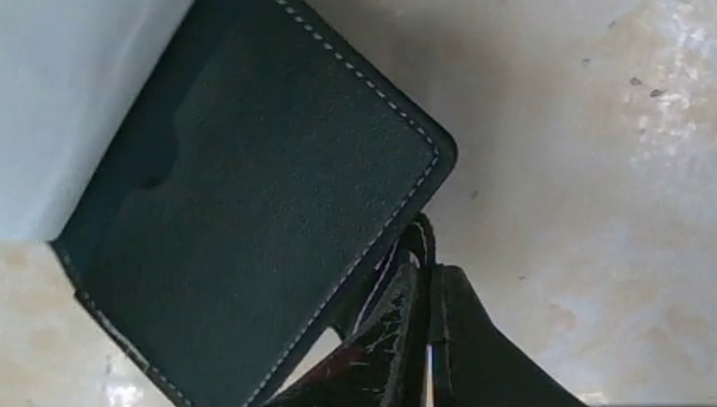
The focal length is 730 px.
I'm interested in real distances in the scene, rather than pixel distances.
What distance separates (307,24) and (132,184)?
2.35 inches

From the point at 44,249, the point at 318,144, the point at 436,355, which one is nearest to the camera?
the point at 436,355

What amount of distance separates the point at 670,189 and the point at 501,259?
47mm

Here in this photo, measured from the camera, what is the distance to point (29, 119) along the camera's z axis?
0.546ft

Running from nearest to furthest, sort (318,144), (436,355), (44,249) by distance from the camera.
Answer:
(436,355) → (318,144) → (44,249)

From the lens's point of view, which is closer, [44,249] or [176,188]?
[176,188]

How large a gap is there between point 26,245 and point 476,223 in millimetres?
127

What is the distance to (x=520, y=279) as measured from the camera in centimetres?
19.2

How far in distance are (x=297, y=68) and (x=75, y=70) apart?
4.7cm

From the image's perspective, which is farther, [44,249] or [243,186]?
[44,249]

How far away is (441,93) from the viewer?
17.6 cm

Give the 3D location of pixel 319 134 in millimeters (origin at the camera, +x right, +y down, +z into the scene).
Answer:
(-8, -15, 155)

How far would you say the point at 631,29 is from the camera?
0.527 ft

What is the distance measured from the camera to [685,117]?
0.166m

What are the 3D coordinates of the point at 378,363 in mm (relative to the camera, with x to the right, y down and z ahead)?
(3, 20, 93)

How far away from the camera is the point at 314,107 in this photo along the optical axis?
15.5 cm

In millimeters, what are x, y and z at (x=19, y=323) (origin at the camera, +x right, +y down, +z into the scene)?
(-99, 35, 231)

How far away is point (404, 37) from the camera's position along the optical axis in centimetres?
17.3

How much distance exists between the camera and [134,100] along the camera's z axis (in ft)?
0.582

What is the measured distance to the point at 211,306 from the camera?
0.569 feet

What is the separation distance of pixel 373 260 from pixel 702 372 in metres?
0.104

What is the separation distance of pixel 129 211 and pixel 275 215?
1.66 inches

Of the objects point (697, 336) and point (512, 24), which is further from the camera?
point (697, 336)
